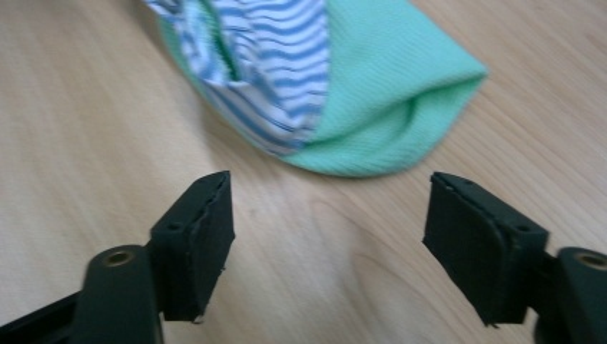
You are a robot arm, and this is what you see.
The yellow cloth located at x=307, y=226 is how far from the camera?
No yellow cloth in view, so I can't say.
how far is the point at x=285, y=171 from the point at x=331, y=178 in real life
2.1 cm
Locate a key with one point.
I'd need a view that shows the key, and this one doesn't.
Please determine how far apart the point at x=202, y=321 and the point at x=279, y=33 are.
12.1 cm
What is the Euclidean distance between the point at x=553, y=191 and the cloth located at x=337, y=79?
12.0 cm
